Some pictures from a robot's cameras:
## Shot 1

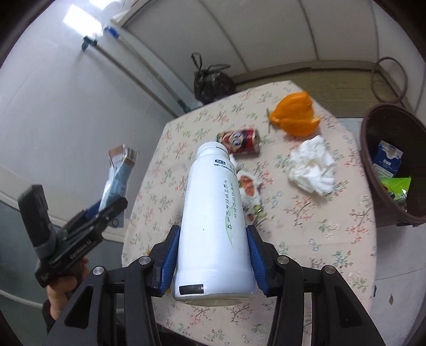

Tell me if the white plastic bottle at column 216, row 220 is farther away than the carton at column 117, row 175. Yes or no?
no
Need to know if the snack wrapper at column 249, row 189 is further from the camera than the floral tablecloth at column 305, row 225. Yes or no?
yes
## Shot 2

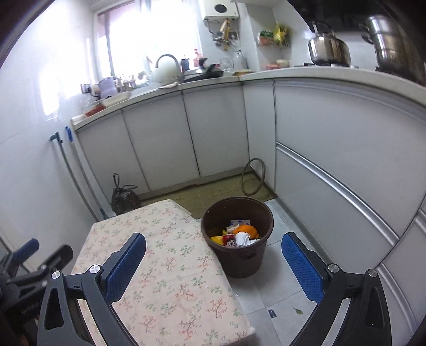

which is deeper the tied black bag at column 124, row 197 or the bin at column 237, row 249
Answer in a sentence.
Looking at the tied black bag at column 124, row 197 and the bin at column 237, row 249, the one further back is the tied black bag.
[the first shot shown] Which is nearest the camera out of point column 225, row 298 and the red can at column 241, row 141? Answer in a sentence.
Of point column 225, row 298 and the red can at column 241, row 141, nearest the camera position is point column 225, row 298.
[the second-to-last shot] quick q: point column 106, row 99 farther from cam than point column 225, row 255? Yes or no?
yes
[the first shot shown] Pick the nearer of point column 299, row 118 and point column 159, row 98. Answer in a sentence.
Comparing how far point column 299, row 118 and point column 159, row 98 are from the camera, the nearer is point column 299, row 118.
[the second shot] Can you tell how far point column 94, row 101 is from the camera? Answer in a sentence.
In camera coordinates, point column 94, row 101 has a depth of 90 centimetres.
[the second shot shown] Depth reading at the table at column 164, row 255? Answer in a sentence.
From the lens, the table at column 164, row 255 is about 51 centimetres away.
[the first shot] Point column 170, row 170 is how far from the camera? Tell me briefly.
Point column 170, row 170 is at a depth of 46 centimetres.
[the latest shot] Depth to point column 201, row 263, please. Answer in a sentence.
From where the picture was taken, point column 201, row 263 is about 47 centimetres away.
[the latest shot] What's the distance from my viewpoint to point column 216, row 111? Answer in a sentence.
The distance from the camera to point column 216, row 111 is 101 centimetres.
